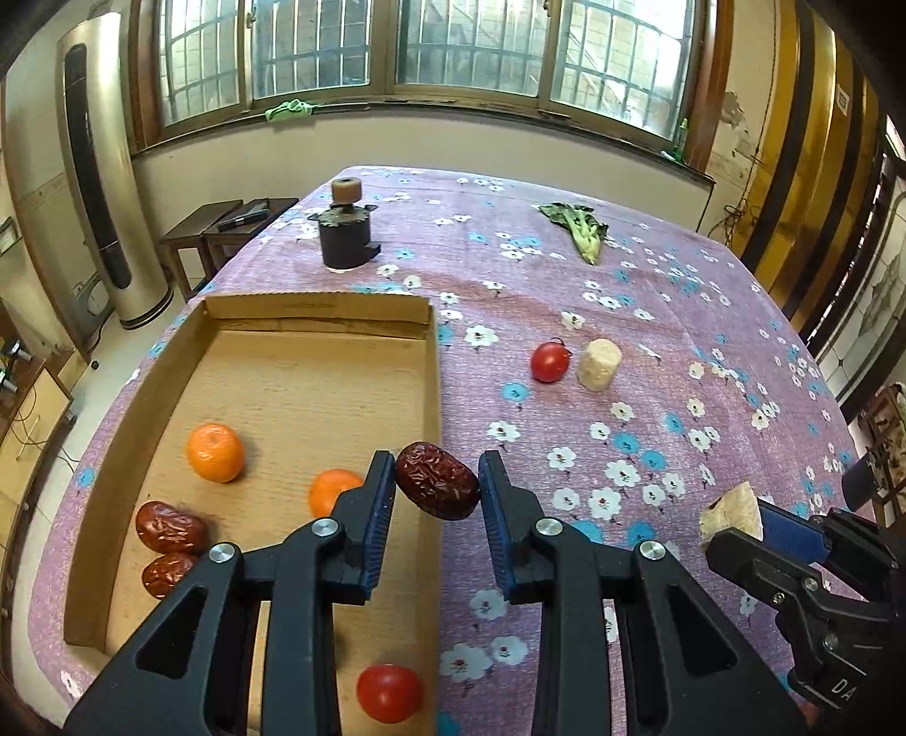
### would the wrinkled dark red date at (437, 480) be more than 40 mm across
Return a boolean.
false

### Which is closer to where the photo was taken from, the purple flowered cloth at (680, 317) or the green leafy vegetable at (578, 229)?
purple flowered cloth

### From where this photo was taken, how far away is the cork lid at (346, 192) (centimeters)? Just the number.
31.8

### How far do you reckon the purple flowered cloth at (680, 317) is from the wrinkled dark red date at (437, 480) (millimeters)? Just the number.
401

